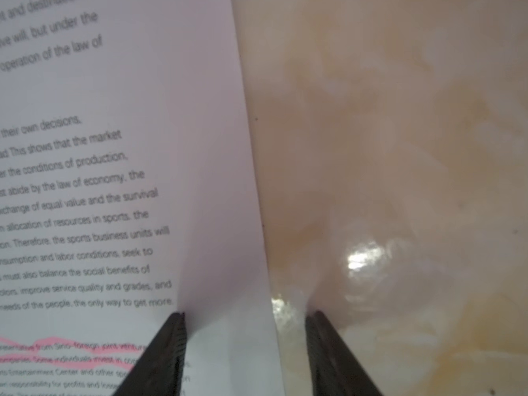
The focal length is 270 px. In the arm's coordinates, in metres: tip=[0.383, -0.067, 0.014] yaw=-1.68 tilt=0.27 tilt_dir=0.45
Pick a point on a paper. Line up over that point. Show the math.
Paper: at (63, 210)
Spot straight below the gripper: (241, 323)
Offset right in the picture ≈ -0.063 m
Offset up in the picture ≈ 0.037 m
Picture right, in the arm's axes = (cos(yaw), sin(yaw)) = (cos(-1.68), sin(-1.68)) = (-0.109, -0.994)
Picture up, in the arm's axes = (-sin(yaw), cos(yaw)) = (0.994, -0.109)
Move = offset right × picture right + offset up × picture up = -0.063 × (-0.109, -0.994) + 0.037 × (0.994, -0.109) = (0.044, 0.059) m
New position = tip + move = (0.383, -0.067) + (0.044, 0.059) = (0.427, -0.008) m
Length of the move = √(0.044² + 0.059²) = 0.074 m
Lined up to begin with (within 0.02 m)? 0.074 ≥ 0.02, so no
